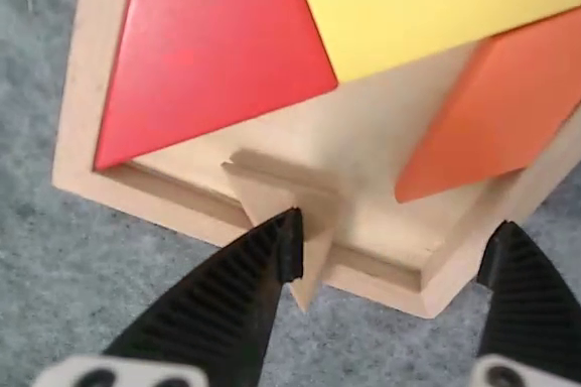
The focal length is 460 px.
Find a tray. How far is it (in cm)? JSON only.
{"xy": [90, 161], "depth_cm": 12.3}
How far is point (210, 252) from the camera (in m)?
0.148
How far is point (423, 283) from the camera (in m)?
0.144
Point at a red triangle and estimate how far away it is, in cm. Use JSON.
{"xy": [211, 40], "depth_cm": 10.5}
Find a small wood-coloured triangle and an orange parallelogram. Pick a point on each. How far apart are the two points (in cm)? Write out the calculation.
Small wood-coloured triangle: pixel (287, 203), depth ~ 13.2 cm
Orange parallelogram: pixel (515, 101), depth ~ 11.0 cm
Offset across the image ~ 6.2 cm
Depth offset = 13.2 - 11.0 = 2.2 cm
Distance = sqrt(offset across the image**2 + depth offset**2) = sqrt(6.2**2 + 2.2**2) = 6.6 cm
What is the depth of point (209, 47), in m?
0.106
